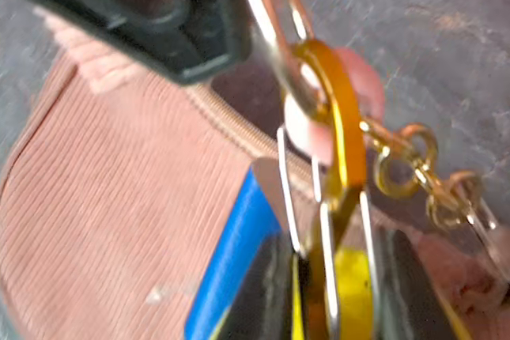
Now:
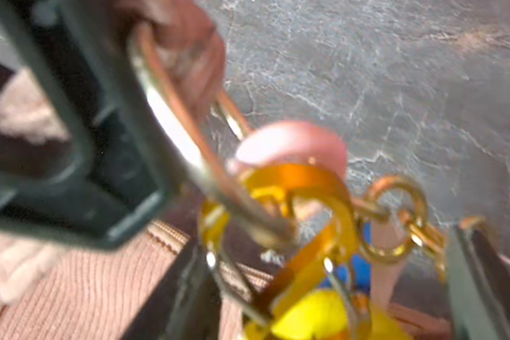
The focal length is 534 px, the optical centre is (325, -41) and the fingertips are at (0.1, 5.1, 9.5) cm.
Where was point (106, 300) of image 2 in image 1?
[136, 121]
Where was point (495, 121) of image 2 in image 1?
[450, 88]
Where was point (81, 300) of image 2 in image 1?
[117, 115]
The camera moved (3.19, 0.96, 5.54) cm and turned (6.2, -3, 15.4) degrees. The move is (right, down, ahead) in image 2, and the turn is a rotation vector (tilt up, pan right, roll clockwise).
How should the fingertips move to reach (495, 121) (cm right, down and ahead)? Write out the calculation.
Same point in image 1: (450, 88)
Lens distortion: small, but non-square pixels can throw off triangulation
Depth ≈ 24.5 cm
Right of the camera ≈ 7.8 cm
Down from the camera ≈ 6.9 cm
From the fingertips = (right, down, depth) - fingertips = (7.8, 6.9, 24.5) - (0.1, 5.1, 9.5) = (7.7, 1.8, 15.0) cm
If I closed now, would that point be between the fingertips? no
